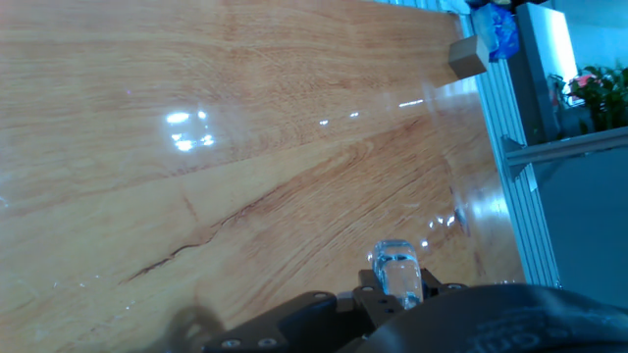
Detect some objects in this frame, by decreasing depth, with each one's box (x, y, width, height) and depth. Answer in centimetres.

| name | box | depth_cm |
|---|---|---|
| blue plastic bag | [472, 3, 47, 59] | 90.6 |
| brown cardboard box | [448, 35, 42, 44] | 75.6 |

